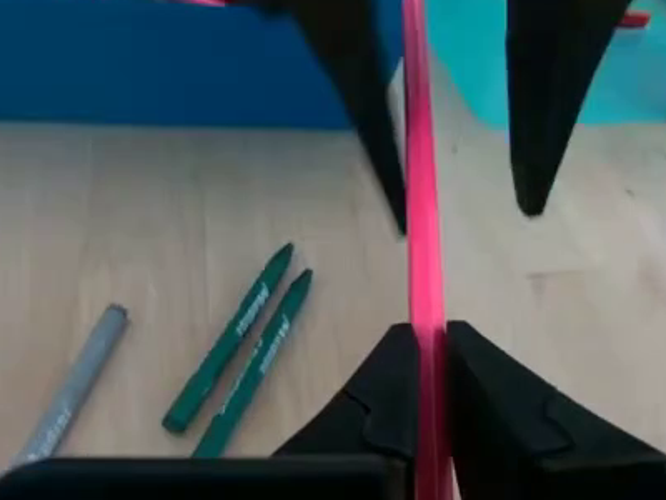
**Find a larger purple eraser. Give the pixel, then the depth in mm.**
I can't tell, because I don't see any larger purple eraser.

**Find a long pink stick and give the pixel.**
[420, 169]

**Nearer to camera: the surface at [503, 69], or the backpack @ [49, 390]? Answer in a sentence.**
I can't spot any backpack.

